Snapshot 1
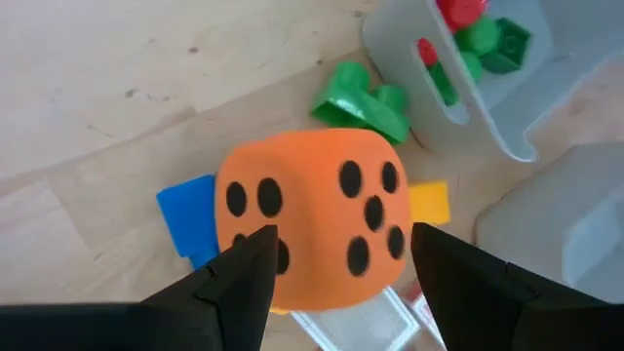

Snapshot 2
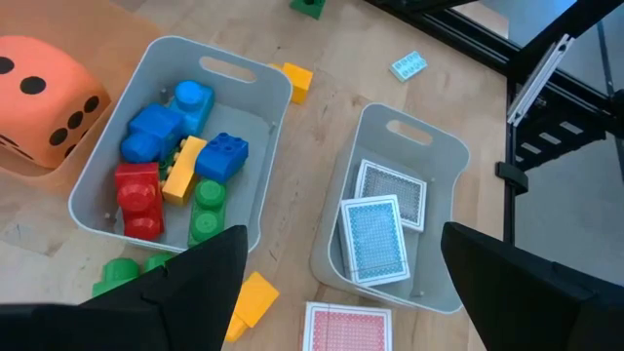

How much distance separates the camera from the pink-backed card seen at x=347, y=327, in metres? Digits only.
0.303
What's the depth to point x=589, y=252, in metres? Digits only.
1.681
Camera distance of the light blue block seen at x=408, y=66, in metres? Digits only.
0.495
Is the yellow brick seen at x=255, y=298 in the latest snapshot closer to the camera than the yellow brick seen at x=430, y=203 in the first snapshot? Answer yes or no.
no
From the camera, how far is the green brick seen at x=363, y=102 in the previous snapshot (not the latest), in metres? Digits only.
0.202
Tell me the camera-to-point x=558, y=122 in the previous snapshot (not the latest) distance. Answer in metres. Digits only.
0.305
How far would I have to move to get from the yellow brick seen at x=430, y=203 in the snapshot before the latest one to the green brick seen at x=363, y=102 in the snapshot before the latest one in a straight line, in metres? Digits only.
0.086
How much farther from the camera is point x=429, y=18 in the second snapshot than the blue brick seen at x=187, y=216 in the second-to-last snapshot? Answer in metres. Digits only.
0.382
